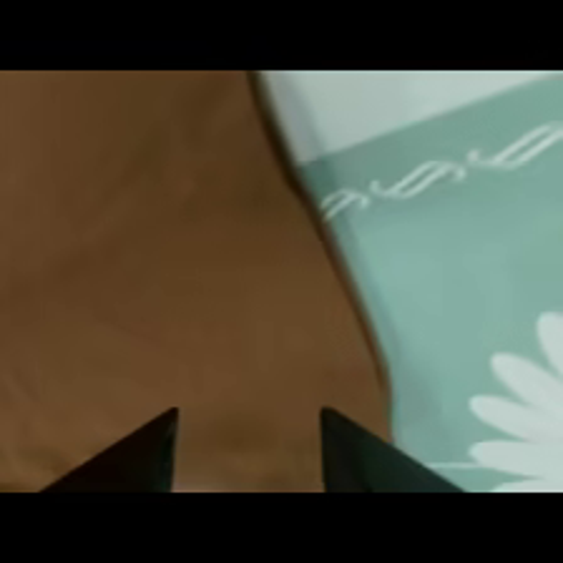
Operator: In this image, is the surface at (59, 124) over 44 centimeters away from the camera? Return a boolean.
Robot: false
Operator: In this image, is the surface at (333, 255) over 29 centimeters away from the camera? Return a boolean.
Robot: false
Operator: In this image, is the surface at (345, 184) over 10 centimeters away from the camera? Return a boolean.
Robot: true
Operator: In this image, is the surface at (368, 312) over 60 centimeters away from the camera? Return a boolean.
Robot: false
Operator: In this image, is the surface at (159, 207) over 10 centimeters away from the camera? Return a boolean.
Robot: true
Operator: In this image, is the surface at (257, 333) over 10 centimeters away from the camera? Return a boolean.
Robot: true
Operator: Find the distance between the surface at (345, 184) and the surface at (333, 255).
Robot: 2.8 centimeters
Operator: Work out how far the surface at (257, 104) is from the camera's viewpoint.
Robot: 22.3 centimeters
